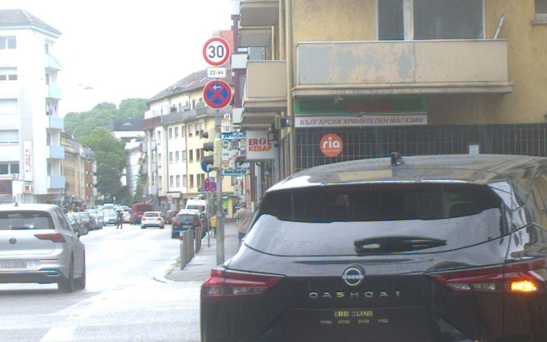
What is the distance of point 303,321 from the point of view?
815 centimetres

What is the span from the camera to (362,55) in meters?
38.3

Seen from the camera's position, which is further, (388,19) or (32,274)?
(388,19)

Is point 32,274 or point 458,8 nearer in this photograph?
point 32,274

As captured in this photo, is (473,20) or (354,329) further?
(473,20)

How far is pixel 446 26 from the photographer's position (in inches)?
1573

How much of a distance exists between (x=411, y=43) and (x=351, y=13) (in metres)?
1.79

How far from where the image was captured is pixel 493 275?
8.05 metres

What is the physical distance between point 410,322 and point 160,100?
29771mm

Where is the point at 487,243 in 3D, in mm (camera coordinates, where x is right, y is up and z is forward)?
(930, -315, 8081)

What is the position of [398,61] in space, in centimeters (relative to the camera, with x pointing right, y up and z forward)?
(257, 224, 3832)

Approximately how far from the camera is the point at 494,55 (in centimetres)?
3839

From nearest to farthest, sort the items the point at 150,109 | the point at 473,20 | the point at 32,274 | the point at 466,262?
the point at 466,262
the point at 32,274
the point at 150,109
the point at 473,20

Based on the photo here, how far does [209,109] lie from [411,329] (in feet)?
96.8

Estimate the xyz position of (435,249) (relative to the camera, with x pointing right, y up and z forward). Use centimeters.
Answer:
(70, -34, 802)

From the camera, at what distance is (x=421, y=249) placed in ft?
26.5

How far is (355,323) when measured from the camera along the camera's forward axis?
26.5 feet

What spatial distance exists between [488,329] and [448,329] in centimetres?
18

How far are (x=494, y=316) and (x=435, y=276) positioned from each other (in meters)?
0.31

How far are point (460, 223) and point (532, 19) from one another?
31.9 meters

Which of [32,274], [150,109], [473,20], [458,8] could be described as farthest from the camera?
[473,20]

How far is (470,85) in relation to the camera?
38.3 meters

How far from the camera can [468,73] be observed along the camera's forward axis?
38383 mm
